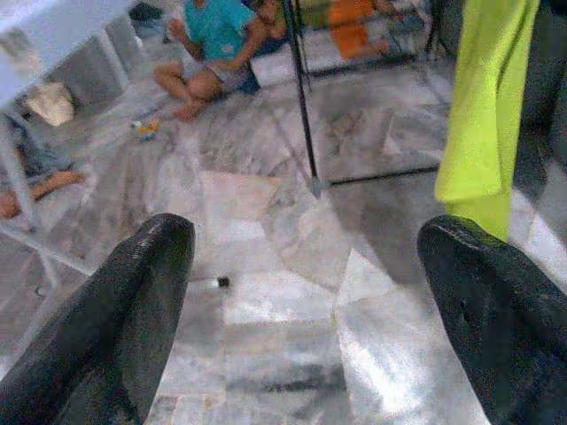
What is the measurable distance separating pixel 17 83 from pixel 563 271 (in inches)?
39.31

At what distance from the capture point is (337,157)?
1.181m

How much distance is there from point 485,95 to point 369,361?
1.835ft

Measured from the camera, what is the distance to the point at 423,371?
69.6 centimetres

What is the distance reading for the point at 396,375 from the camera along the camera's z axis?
70.1 centimetres

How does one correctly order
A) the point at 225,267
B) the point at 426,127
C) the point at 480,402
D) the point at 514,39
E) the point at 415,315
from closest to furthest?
1. the point at 480,402
2. the point at 514,39
3. the point at 415,315
4. the point at 225,267
5. the point at 426,127

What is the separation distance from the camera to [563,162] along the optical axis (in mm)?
907

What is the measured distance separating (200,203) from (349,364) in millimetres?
683

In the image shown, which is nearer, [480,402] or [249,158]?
[480,402]

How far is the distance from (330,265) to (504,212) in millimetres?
478

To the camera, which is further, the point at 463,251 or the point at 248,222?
the point at 248,222

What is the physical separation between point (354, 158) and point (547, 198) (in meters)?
0.538

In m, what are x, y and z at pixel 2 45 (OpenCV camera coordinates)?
(-0.235, -0.138, 0.296)

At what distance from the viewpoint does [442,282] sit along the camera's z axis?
8.7cm

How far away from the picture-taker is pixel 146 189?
4.170ft

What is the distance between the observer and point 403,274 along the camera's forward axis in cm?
84.5

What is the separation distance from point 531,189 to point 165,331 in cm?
110.1

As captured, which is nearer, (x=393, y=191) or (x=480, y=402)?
(x=480, y=402)

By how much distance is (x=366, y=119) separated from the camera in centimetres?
129.5

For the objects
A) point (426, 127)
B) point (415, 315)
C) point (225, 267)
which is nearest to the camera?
point (415, 315)

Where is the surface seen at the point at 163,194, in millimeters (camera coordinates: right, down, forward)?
(-420, -57, 1232)

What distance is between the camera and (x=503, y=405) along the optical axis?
66 millimetres

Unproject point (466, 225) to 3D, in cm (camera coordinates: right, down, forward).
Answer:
(4.4, 0.4, 8.6)
